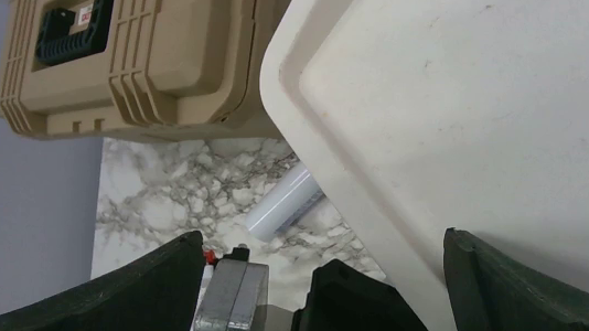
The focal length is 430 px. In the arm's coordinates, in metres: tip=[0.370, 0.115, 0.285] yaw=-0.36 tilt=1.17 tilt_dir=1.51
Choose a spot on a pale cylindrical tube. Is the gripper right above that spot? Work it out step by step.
Pale cylindrical tube: at (290, 198)
Going straight down, the gripper lands at: (360, 244)
Error right in the picture: about -0.220 m
Error up in the picture: about 0.072 m
Picture right, in the arm's axes = (cos(yaw), sin(yaw)) = (cos(-0.36), sin(-0.36)) = (0.936, -0.352)
Picture up, in the arm's axes = (-sin(yaw), cos(yaw)) = (0.352, 0.936)
Move = error right * picture right + error up * picture up = -0.220 * (0.936, -0.352) + 0.072 * (0.352, 0.936) = (-0.181, 0.145) m
Goal = tip + move = (0.370, 0.115) + (-0.181, 0.145) = (0.189, 0.260) m
Distance to move = sqrt((-0.181)^2 + 0.145^2) = 0.232 m
Lined up (within 0.02 m)? 0.232 >= 0.02, so no
